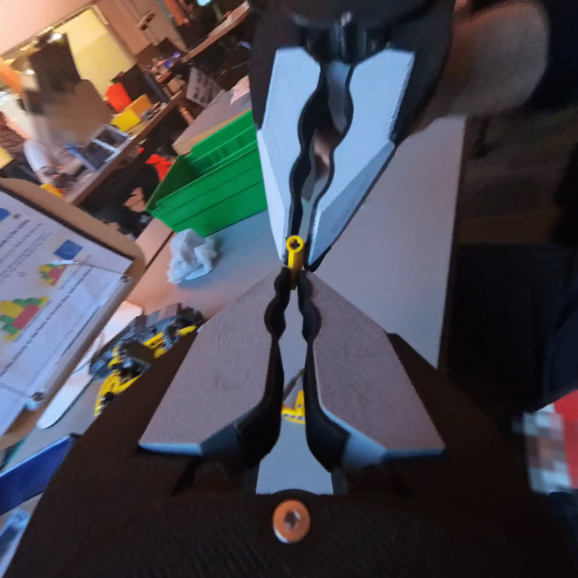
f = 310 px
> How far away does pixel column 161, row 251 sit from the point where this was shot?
approximately 68.9 cm
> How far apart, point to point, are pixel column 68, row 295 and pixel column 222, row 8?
approximately 507.2 cm
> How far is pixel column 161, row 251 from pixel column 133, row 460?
approximately 68.2 cm
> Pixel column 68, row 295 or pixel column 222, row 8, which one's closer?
pixel column 68, row 295
